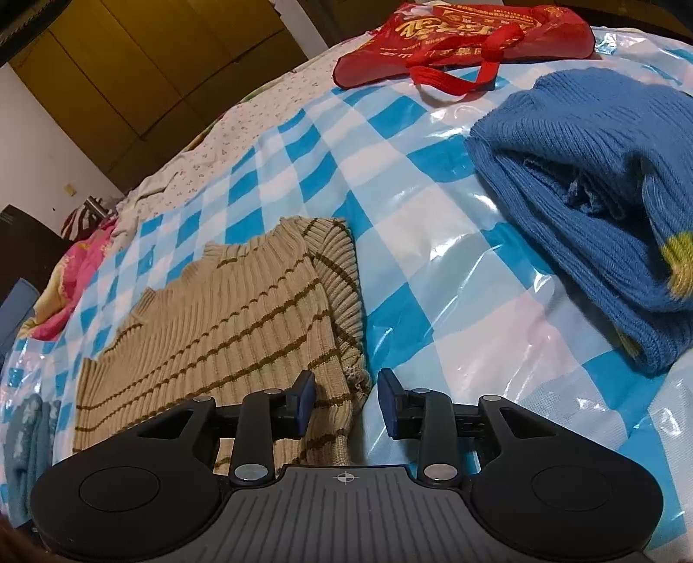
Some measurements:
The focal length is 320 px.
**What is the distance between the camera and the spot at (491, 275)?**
168 millimeters

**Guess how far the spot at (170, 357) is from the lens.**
246 millimeters

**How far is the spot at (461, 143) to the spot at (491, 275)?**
137 millimeters

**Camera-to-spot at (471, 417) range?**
84 millimeters

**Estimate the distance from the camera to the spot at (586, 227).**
116 millimeters

